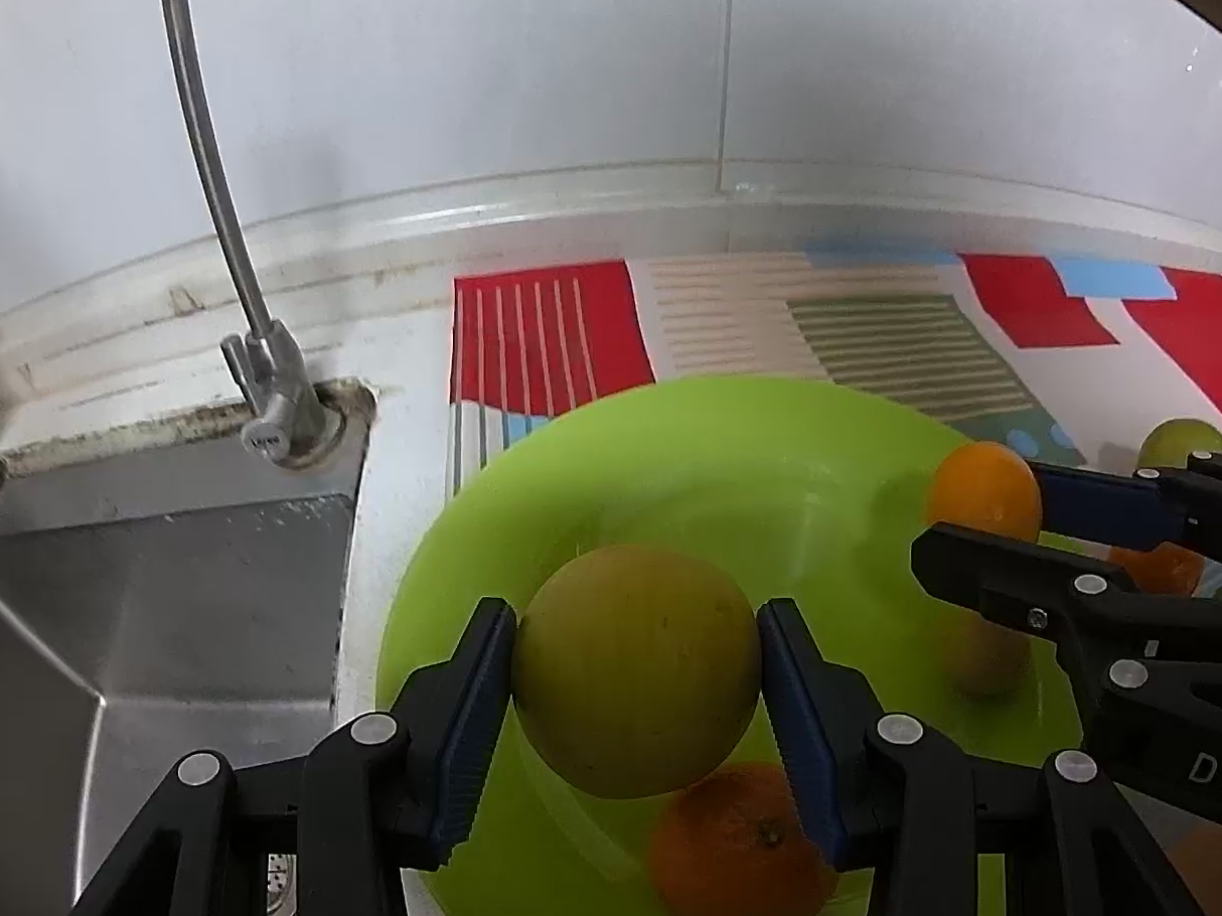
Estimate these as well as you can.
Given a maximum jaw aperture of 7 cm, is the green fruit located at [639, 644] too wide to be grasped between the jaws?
no

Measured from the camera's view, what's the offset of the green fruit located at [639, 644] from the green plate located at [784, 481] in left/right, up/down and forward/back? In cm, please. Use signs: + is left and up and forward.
5.2, -2.1, -11.6

